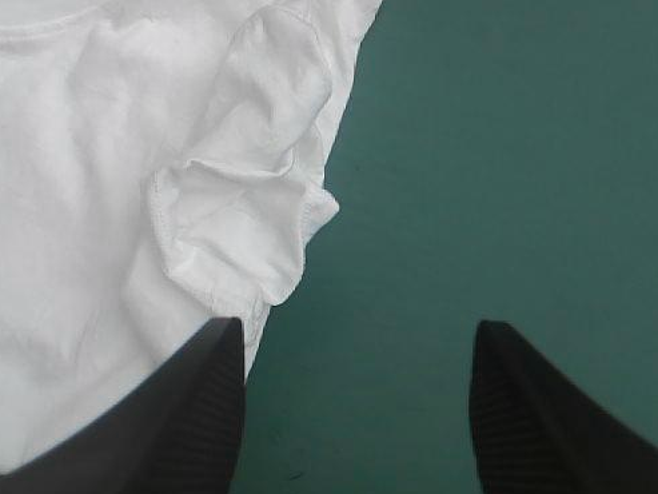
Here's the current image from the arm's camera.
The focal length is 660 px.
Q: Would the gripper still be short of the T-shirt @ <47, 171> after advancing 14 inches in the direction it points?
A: No.
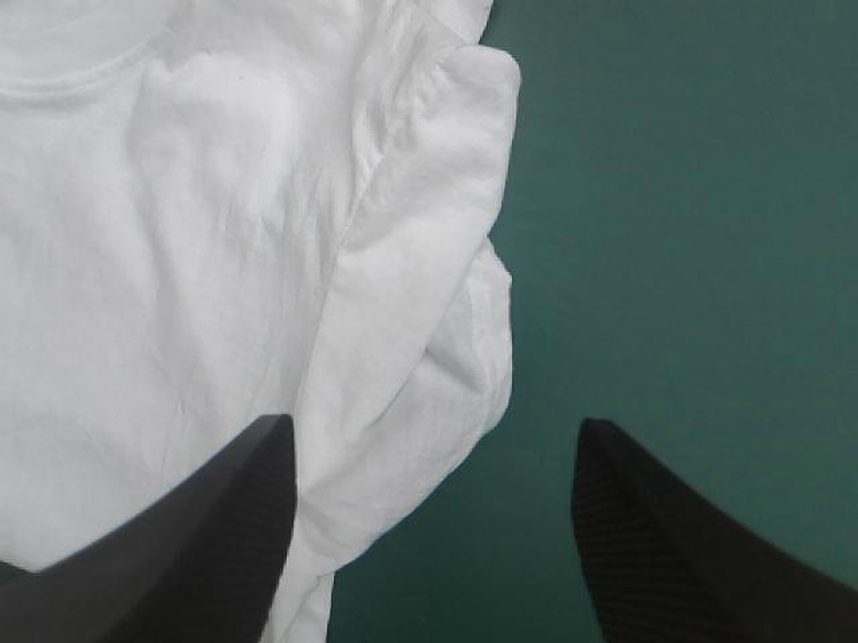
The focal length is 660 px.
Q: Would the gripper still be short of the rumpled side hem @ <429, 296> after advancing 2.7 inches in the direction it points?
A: Yes.
